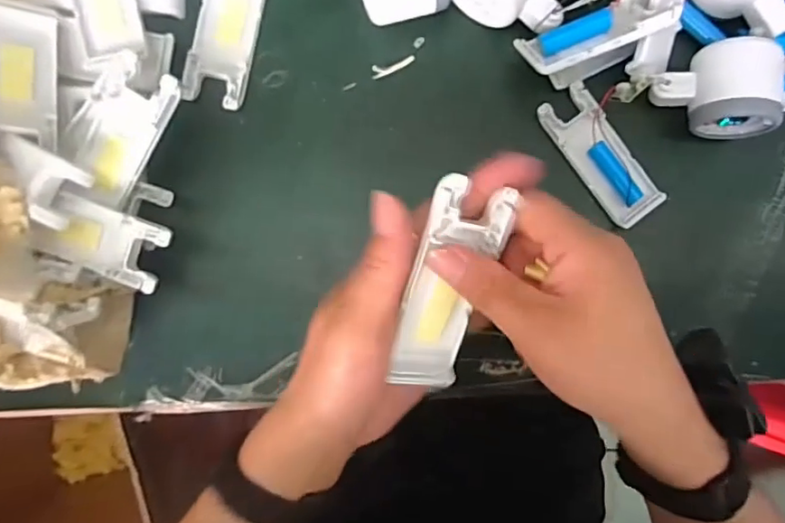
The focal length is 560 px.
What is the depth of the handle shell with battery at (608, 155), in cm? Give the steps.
Edge pixels: (545, 102), (635, 224)
Physical size ≈ 10.7 cm
Size in pixels = √((635 − 545)² + (224 − 102)²) = 152 px
Depth = focal length × physical size / size in pixels = 560 × 10.7 / 152 = 39.4 cm
